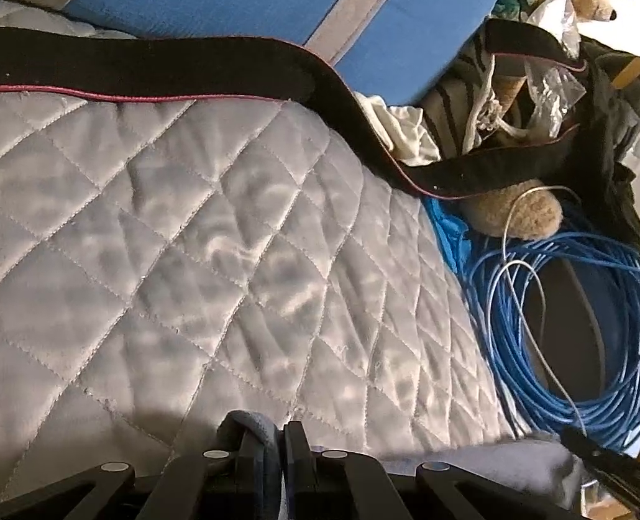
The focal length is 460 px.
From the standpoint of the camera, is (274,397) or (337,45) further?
(337,45)

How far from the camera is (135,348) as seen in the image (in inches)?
6.44

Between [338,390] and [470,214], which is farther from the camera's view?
[470,214]

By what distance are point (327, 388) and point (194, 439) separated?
81mm

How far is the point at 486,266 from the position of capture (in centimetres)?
49.0

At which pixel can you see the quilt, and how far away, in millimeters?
[88, 279], 166 millimeters

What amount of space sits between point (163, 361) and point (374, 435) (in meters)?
0.119

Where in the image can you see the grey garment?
(517,463)

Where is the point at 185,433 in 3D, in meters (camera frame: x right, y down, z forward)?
(-0.049, 0.064, 0.157)

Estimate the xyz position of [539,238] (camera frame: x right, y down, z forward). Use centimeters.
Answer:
(25.9, -3.2, 50.2)

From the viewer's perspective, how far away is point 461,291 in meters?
0.452

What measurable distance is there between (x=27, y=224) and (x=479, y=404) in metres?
0.345

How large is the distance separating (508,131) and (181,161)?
1.316ft

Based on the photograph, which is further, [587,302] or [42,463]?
[587,302]

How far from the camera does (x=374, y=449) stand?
0.221m

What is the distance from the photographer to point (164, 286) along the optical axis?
7.56 inches

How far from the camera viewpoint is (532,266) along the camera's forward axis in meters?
0.516

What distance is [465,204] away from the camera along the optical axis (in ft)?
1.649

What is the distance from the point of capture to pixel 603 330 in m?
0.509
